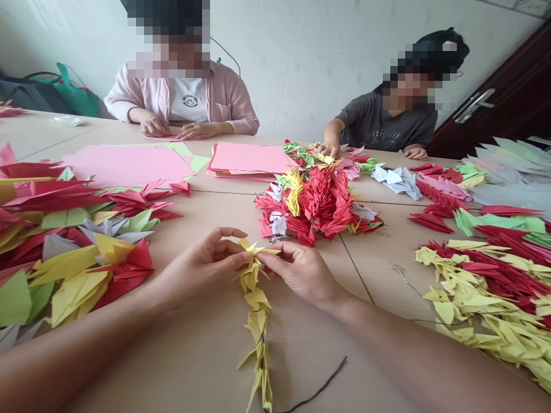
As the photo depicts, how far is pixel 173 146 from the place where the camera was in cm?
57.0

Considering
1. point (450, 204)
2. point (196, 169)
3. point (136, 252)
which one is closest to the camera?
point (136, 252)

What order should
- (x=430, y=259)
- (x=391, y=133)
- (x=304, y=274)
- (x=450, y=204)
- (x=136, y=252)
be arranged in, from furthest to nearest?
(x=391, y=133) → (x=450, y=204) → (x=430, y=259) → (x=136, y=252) → (x=304, y=274)

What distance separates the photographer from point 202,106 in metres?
0.688

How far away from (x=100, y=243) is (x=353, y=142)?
1164mm

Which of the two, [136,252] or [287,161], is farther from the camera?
[287,161]

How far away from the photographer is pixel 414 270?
331 mm

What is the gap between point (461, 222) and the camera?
47.8 cm

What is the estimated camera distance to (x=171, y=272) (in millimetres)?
183

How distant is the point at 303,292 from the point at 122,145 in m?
0.695

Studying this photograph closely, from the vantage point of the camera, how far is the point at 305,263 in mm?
219

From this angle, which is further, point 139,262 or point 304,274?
point 139,262

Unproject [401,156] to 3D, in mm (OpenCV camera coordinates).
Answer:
(608, -316, 899)

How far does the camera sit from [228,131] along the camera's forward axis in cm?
71.2

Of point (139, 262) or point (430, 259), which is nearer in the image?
point (139, 262)

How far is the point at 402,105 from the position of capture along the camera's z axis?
0.768 m

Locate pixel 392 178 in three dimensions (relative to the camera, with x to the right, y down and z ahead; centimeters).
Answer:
(36.1, -11.5, 57.3)

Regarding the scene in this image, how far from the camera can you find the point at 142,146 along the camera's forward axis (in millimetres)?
540

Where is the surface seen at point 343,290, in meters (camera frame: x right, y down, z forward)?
(0.080, 0.131, 0.217)

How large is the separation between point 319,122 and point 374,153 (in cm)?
111.3

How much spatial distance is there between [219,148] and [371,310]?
58.6 cm

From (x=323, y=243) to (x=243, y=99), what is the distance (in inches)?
32.15

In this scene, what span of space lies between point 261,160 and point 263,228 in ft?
1.009
